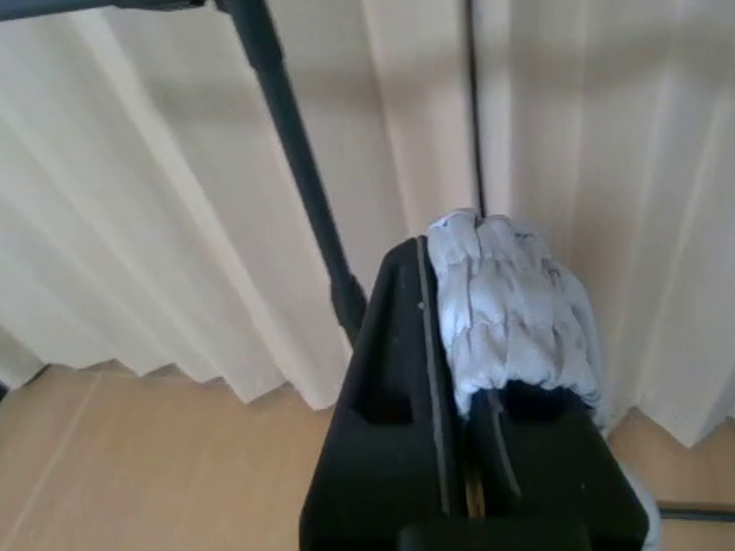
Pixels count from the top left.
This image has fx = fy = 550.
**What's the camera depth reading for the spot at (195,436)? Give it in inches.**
55.6

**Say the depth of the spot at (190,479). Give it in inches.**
52.8

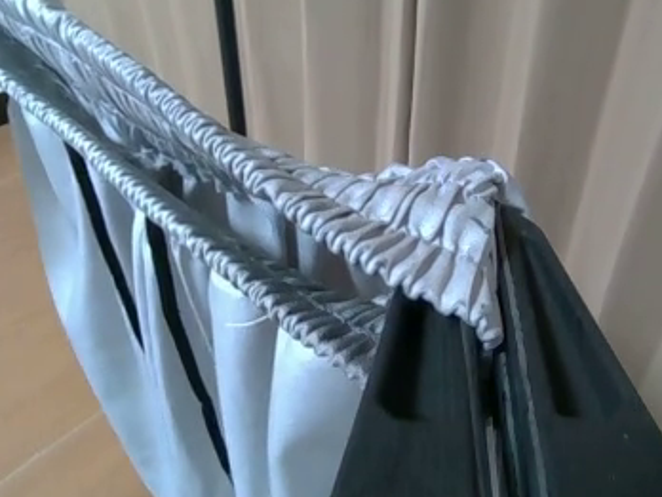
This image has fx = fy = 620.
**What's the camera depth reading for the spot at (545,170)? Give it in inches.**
32.3

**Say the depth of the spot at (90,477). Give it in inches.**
42.1

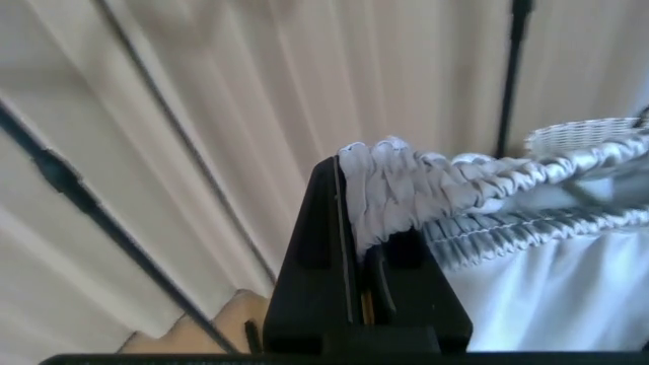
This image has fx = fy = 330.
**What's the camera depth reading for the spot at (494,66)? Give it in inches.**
34.0

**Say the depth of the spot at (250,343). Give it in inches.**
40.6

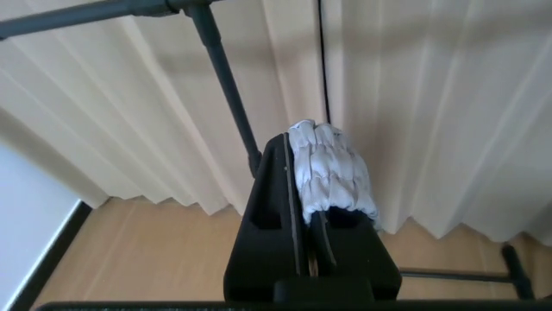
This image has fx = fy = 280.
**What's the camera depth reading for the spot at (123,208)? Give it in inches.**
62.5

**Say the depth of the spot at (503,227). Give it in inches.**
38.7

